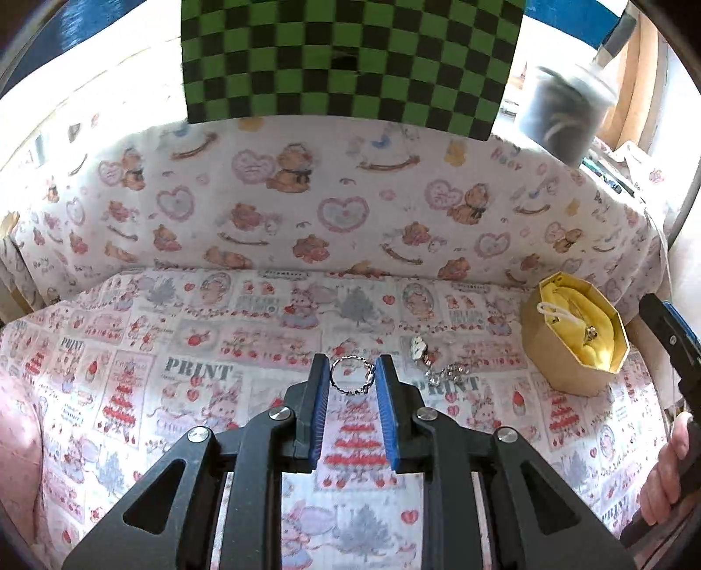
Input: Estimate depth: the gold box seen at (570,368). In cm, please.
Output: 16 cm
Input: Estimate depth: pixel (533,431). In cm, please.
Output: 15 cm
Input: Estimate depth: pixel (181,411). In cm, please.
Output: 14 cm
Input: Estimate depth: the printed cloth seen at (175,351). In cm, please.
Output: 17 cm
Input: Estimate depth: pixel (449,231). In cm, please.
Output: 20 cm
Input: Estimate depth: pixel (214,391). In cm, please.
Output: 15 cm
